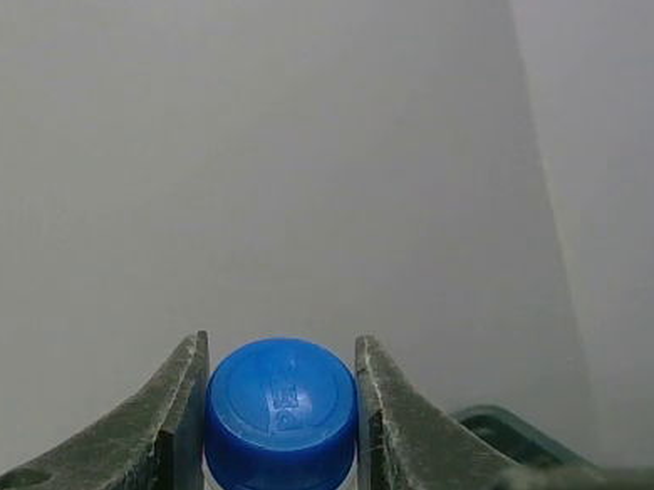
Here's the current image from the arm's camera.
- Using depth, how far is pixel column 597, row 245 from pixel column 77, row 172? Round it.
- 0.37 m
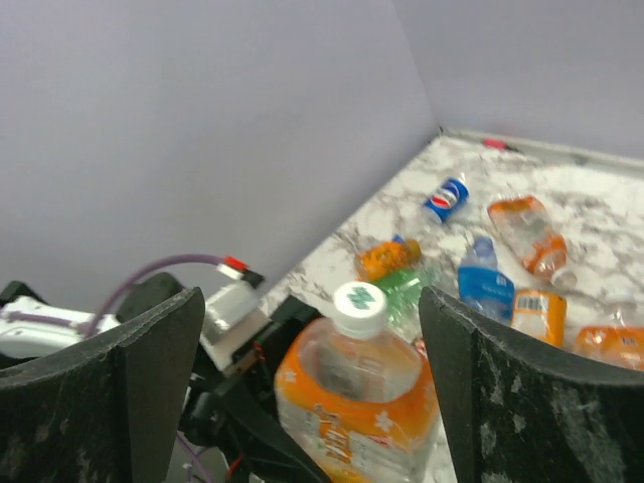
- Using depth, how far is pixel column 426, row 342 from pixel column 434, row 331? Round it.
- 0.01 m
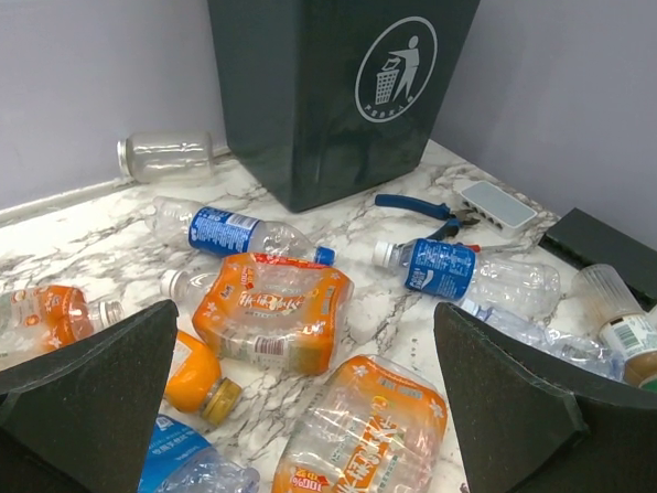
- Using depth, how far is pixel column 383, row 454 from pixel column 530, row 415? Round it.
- 0.27 m
